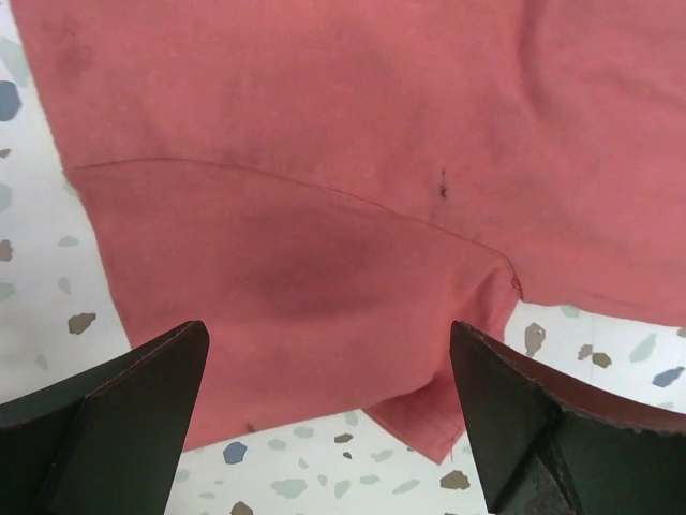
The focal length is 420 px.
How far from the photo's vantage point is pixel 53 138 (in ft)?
0.562

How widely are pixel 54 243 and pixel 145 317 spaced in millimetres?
51

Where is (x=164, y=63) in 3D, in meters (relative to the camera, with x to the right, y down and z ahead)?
(-0.075, -0.080, 0.167)

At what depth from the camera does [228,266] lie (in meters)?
0.196

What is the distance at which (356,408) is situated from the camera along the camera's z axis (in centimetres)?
22.3

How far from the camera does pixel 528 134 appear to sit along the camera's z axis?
0.631 ft

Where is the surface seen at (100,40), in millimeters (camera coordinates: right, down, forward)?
(-98, -87, 162)

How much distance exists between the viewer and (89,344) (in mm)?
201

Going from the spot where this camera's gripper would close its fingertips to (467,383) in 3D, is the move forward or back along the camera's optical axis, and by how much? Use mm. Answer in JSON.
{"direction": "back", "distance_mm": 21}

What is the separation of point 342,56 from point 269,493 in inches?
9.18

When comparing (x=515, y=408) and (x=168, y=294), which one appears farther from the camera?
(x=168, y=294)

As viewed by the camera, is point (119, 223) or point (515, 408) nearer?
point (515, 408)

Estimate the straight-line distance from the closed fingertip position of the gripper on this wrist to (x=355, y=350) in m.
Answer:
0.073

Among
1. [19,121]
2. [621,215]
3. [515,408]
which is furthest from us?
[621,215]

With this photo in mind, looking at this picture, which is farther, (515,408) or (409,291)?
(409,291)

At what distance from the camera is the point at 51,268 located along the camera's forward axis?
0.188 m

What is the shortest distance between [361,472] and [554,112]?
0.217m

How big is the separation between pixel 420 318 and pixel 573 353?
9.4 cm

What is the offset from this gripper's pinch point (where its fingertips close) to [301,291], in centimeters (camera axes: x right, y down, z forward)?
(-1.5, -1.0, 5.5)

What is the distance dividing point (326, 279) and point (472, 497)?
0.172 m

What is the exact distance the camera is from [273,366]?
21.5 cm

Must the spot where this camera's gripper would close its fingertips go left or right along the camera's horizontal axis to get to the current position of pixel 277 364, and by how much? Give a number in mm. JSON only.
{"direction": "left", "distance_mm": 29}

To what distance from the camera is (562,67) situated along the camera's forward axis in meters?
0.184

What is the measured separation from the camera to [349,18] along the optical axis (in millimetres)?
169

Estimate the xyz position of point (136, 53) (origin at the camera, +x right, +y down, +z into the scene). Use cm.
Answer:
(-8.5, -8.3, 16.5)

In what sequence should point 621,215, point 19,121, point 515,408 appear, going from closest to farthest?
point 515,408, point 19,121, point 621,215

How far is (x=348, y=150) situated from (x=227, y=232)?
66 mm
